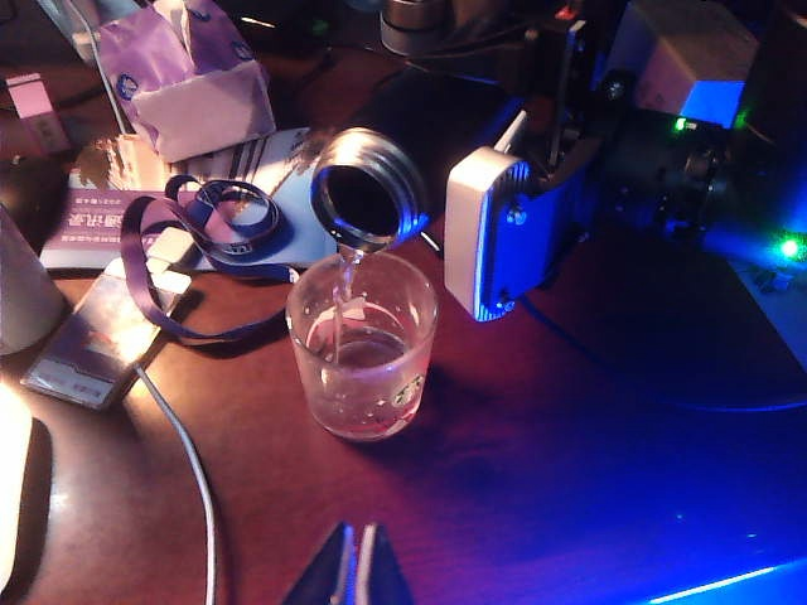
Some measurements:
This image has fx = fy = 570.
How far ahead, along the approach direction, is the lanyard at (228, 240) from the gripper fingers?
=> 321 mm.
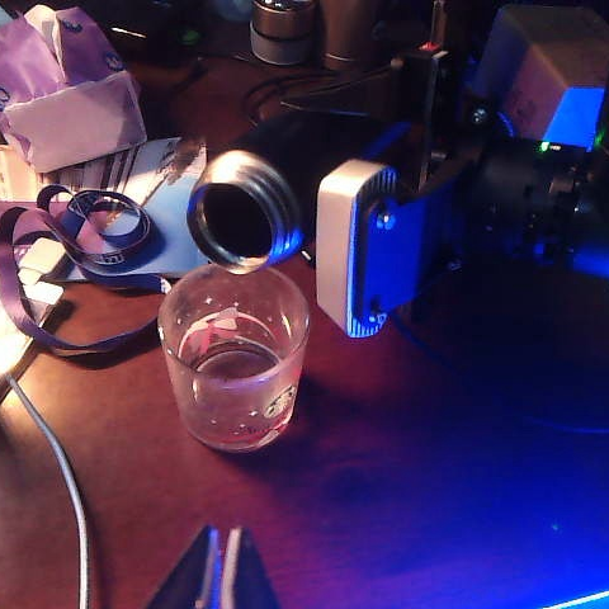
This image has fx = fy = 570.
How far ahead, along the approach direction, is the cup at (234, 330) from the gripper fingers?
=> 242 mm.
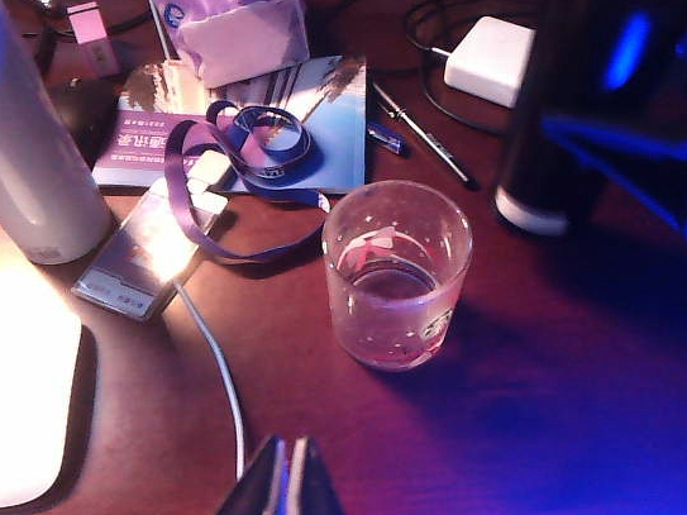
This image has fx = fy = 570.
How far ahead, along the approach direction, is the lanyard at (257, 120) from the gripper fingers?
=> 375 mm.
